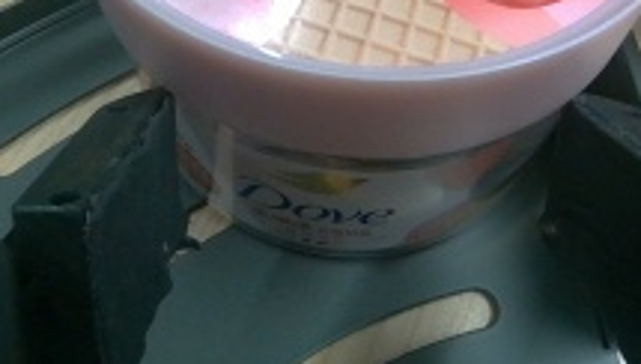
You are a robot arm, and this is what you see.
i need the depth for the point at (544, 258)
Maybe 141 millimeters.
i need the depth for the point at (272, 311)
Maybe 135 millimeters.
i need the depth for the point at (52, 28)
Maybe 159 millimeters.
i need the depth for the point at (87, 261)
Maybe 68 millimeters.
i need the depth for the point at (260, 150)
Maybe 83 millimeters.
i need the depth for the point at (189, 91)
Maybe 79 millimeters.
